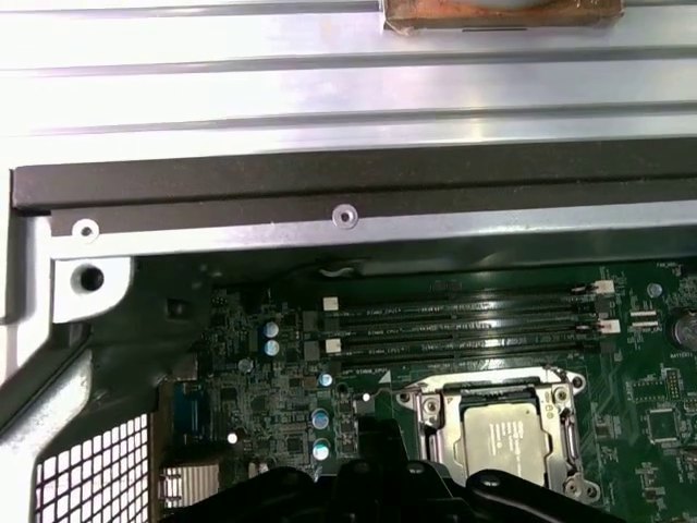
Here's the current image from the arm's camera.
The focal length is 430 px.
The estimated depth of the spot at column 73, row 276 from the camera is 83 mm.
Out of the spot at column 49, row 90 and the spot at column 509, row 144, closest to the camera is the spot at column 509, row 144.
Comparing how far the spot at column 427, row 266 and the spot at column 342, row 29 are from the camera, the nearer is the spot at column 427, row 266.
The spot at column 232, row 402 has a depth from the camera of 222 mm.
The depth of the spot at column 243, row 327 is 228 mm.
